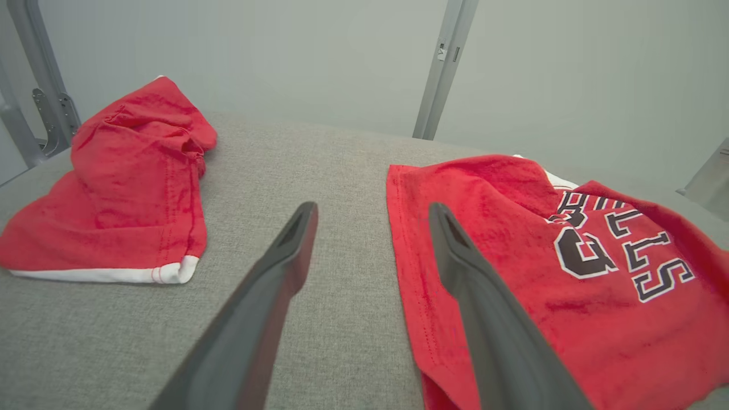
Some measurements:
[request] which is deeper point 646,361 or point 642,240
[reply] I think point 642,240.
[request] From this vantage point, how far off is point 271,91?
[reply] 0.743 meters from the camera.
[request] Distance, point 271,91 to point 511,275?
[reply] It's about 0.725 meters.
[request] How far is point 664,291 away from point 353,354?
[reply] My estimate is 0.286 meters.
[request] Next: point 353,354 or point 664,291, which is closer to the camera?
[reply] I'd say point 353,354.
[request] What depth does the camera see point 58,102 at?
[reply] 0.717 meters, roughly.
